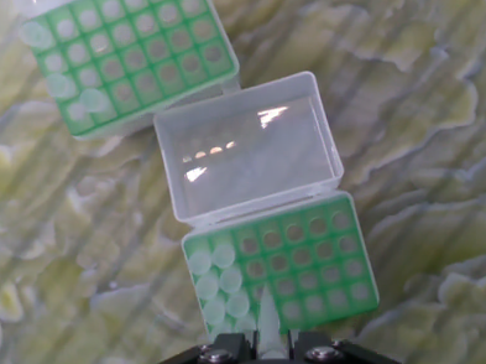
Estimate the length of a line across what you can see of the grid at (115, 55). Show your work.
Physical size ≈ 12.0 cm
Edge pixels: (49, 84), (214, 12)
Apparent size = √((214 - 49)² + (84 - 12)²) = 180 px
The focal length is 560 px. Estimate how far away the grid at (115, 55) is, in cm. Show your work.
Depth = focal length · physical size / apparent size = 560 · 12.0 / 180 = 37.3 cm
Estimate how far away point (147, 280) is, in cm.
52.5
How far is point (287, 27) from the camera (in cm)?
50.9
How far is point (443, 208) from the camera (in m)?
0.525
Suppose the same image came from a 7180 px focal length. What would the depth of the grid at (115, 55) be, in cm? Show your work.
Depth = focal length · physical size / apparent size = 7180 · 12.0 / 180 = 478.7 cm
